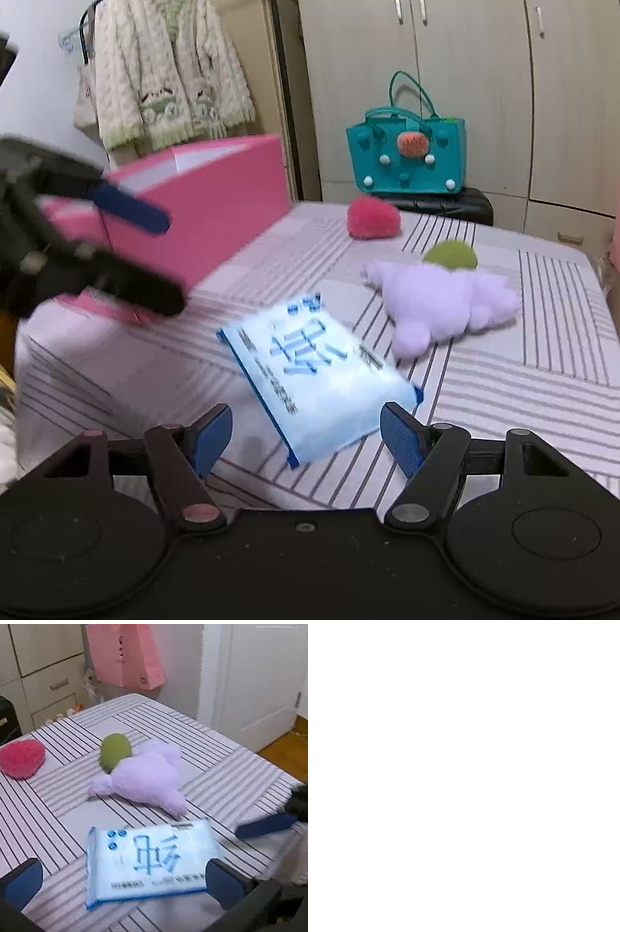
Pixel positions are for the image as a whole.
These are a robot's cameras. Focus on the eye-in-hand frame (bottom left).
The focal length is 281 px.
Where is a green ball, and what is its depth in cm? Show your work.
Pixel: (115, 750)
Endpoints: (98, 762), (128, 738)
Size in the image = √((128 − 98)² + (762 − 738)²) = 38 px
Real size ≈ 4.7 cm
Distance from the camera = focal length × real size / size in the image = 281 × 4.7 / 38 = 34.8 cm
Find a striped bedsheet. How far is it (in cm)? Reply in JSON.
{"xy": [28, 805], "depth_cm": 32.3}
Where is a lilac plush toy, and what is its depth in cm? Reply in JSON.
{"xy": [148, 778], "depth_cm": 29.3}
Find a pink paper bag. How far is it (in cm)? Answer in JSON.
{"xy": [123, 654], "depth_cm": 93.3}
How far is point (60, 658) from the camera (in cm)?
113.8
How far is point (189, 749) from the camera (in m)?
0.382
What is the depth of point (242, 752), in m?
0.372
